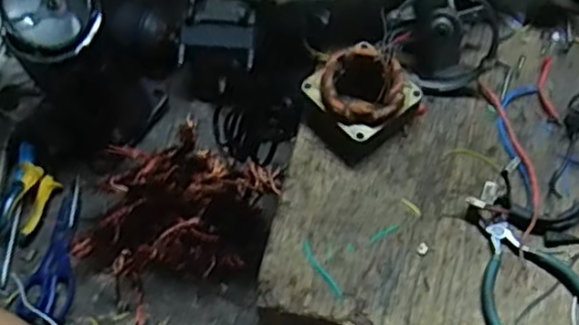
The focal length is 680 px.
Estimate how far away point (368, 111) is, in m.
0.550
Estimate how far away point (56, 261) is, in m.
0.875
